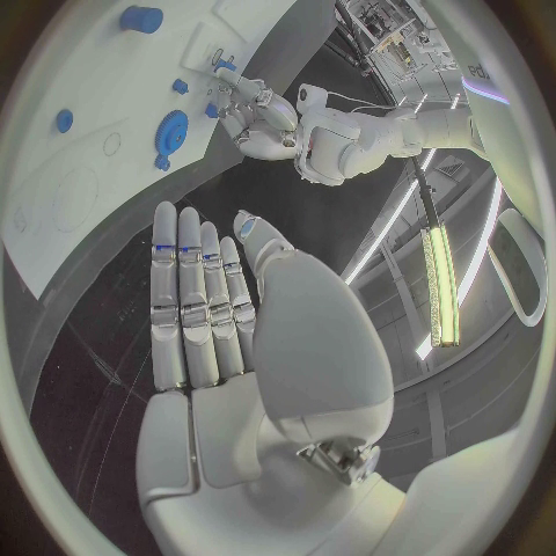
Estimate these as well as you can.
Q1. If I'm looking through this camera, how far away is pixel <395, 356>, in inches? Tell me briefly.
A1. The distance between the lens and pixel <395, 356> is 76.4 inches.

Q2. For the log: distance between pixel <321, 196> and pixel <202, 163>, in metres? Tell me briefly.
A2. In the real scene, pixel <321, 196> and pixel <202, 163> are separated by 0.940 metres, point to point.

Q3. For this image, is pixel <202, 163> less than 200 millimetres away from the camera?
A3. No

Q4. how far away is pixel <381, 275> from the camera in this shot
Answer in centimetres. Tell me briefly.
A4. Relative to the camera, pixel <381, 275> sits at a depth of 248.7 centimetres.

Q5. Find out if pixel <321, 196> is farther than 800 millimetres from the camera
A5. Yes

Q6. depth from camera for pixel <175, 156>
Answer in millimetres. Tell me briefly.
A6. Looking through the camera, pixel <175, 156> is about 232 millimetres away.

